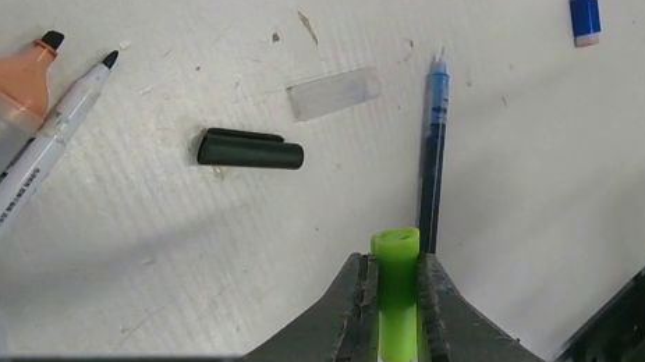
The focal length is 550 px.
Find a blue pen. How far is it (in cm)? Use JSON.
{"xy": [433, 145], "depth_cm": 27.3}
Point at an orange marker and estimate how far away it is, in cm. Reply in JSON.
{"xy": [0, 96], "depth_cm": 15.7}
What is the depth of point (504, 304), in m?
0.322
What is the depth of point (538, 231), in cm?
33.8
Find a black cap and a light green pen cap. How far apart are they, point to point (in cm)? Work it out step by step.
Black cap: at (223, 146), depth ≈ 20.3 cm
Light green pen cap: at (393, 247), depth ≈ 13.8 cm
Difference across the image ≈ 7.1 cm
Depth difference = 20.3 - 13.8 = 6.5 cm
Distance = √(difference across the image² + depth difference²) = √(7.1² + 6.5²) = 9.6 cm
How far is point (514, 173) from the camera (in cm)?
32.1
